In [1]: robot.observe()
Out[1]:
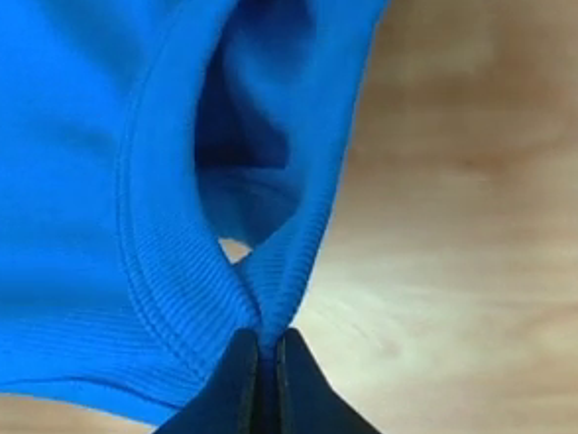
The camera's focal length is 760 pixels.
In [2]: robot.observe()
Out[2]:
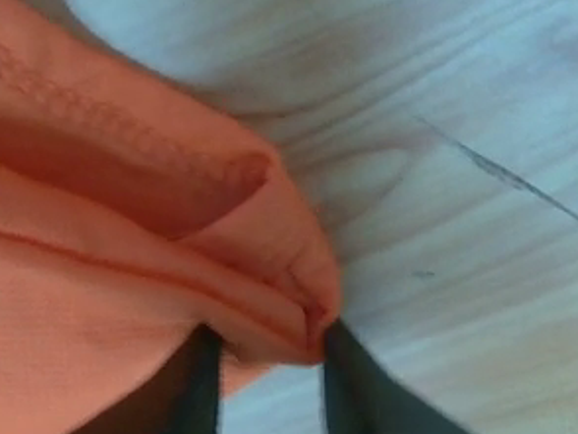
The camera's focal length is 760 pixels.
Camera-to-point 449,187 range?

It's 133 millimeters away.

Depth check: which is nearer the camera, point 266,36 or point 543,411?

Point 266,36 sits closer.

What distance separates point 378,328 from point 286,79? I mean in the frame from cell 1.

That's roughly 118 millimeters.

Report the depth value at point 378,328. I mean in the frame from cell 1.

The camera is 341 millimeters from point 378,328.

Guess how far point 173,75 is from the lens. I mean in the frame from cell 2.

Roughly 123 millimeters from the viewpoint.

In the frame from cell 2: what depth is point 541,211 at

Close to 135 millimeters.

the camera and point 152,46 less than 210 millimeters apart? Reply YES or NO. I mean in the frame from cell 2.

YES.

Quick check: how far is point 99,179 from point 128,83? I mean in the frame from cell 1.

They're about 47 millimeters apart.

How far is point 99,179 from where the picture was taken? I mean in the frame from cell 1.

Roughly 358 millimeters from the viewpoint.

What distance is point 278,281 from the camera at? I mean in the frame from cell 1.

164 millimeters, roughly.

